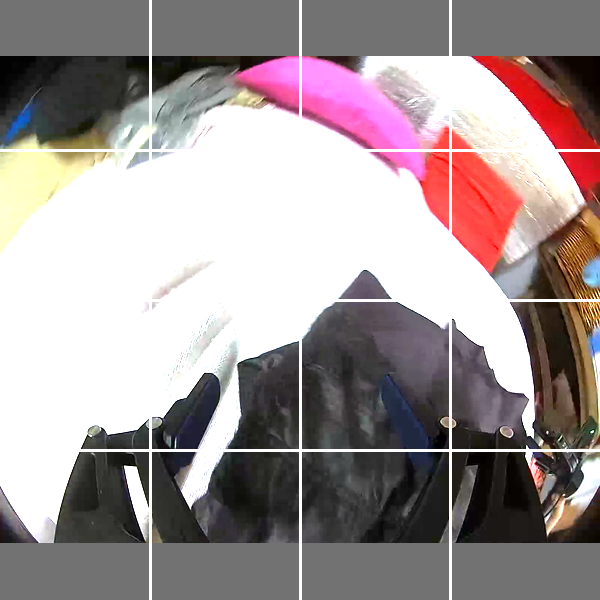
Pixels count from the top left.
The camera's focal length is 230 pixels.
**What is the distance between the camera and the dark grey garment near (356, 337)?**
~6.9 inches.

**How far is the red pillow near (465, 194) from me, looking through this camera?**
~19.8 inches.

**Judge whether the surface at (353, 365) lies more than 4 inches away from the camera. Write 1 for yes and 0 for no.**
1

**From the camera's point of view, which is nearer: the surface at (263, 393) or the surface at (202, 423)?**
The surface at (202, 423).

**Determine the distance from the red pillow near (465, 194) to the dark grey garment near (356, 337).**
~27.4 inches.

